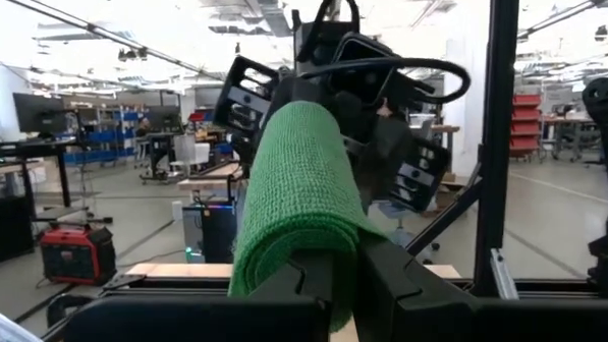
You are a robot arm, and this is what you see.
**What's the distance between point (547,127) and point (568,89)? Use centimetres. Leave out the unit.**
63

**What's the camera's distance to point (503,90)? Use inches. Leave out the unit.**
21

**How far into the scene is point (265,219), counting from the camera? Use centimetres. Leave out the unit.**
8

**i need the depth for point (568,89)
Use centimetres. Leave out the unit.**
495

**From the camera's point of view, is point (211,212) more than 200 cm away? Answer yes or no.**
Yes.

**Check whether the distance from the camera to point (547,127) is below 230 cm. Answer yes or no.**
No.

